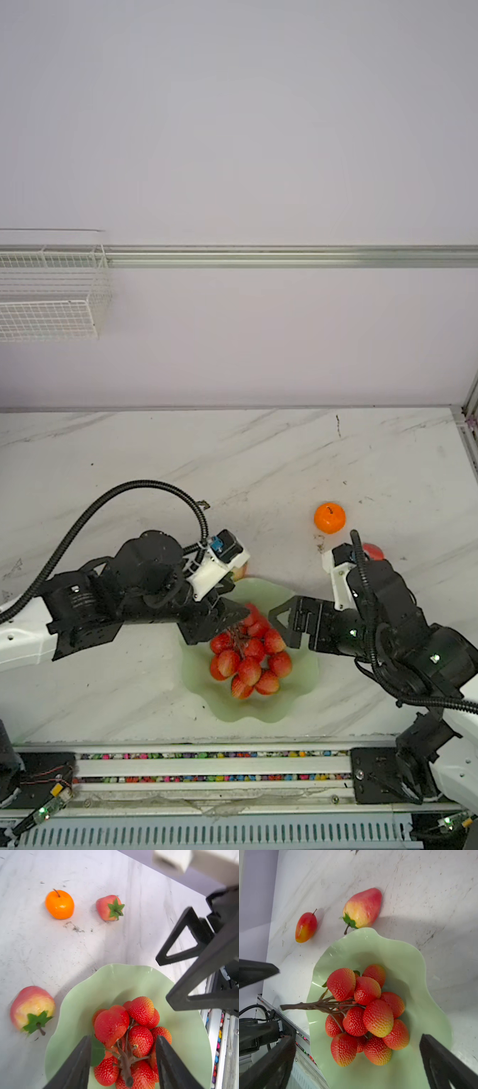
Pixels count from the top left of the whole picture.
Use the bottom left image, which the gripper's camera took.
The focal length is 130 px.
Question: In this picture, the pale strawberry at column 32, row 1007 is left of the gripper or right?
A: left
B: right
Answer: A

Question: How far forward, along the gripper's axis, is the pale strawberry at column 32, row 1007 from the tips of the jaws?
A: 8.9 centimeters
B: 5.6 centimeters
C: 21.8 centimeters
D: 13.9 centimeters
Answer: A

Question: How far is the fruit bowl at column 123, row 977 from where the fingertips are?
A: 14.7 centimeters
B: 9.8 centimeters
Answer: A

